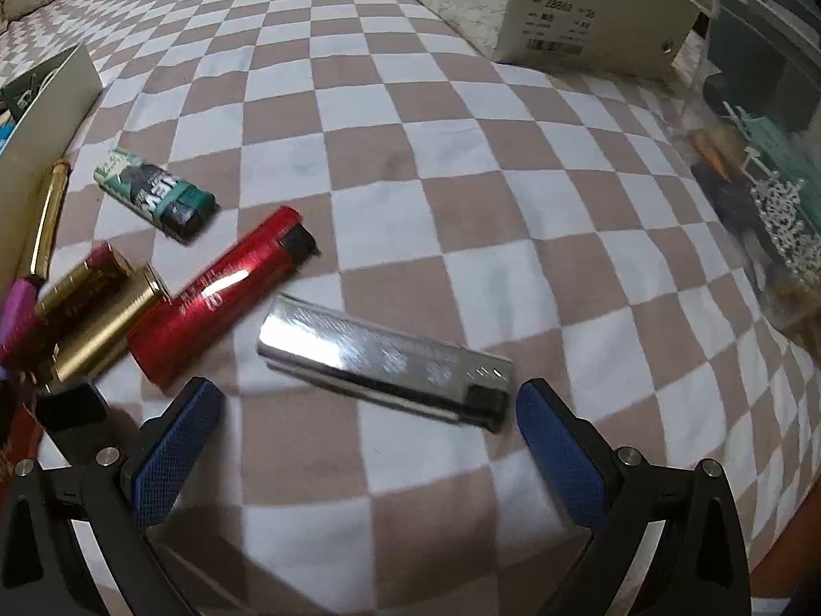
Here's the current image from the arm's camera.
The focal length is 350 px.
Which direction, as seen by the camera, would carry the silver lighter at (383,362) away from the green lighter at (157,193) rather than toward it: right or left?
A: left
B: right
B
Starting your eye at the shiny red lighter at (223,295) in the image and moving it to the silver lighter at (383,362), does your gaze move right or left?
A: right
B: left
A
To crop the green lighter at (157,193) out of the photo while keeping the silver lighter at (383,362), which edge should you trim from: top or bottom?
A: bottom
B: top
B
